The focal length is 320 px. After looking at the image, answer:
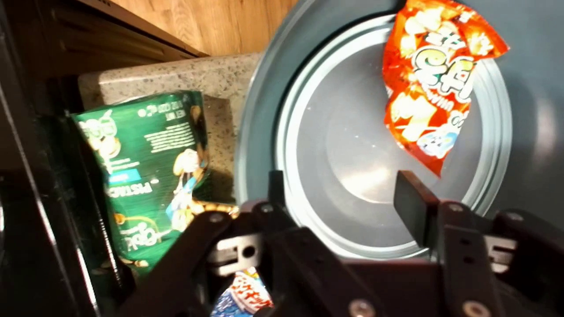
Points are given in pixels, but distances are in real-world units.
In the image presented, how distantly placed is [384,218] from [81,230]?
26.7 cm

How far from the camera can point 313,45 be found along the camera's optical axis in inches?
9.37

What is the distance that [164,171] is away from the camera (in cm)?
26.1

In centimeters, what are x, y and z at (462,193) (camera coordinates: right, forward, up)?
(16.9, 30.7, -3.3)

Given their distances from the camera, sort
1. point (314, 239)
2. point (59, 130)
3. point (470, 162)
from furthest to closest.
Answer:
1. point (470, 162)
2. point (59, 130)
3. point (314, 239)

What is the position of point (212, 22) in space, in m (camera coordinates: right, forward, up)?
(-0.234, 1.049, 0.445)

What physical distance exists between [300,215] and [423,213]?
137 mm

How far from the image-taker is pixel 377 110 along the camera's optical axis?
29.2cm

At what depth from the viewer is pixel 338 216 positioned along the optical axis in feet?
0.937

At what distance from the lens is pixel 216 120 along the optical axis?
12.01 inches

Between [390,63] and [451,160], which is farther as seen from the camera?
[451,160]

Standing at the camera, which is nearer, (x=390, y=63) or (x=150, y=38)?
(x=390, y=63)

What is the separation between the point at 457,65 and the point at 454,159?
0.312 ft

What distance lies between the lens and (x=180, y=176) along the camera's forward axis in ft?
0.860

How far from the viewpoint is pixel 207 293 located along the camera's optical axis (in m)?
0.098

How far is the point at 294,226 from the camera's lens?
0.104m

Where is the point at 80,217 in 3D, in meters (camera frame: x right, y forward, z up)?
(-0.168, 0.267, -0.048)

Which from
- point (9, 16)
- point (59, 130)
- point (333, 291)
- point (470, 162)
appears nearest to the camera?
point (333, 291)

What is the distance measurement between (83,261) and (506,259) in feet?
0.945

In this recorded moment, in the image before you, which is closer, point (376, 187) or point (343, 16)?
point (343, 16)

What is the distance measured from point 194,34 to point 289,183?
950 millimetres

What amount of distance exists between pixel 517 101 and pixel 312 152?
0.607 ft

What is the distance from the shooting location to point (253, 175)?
203 mm
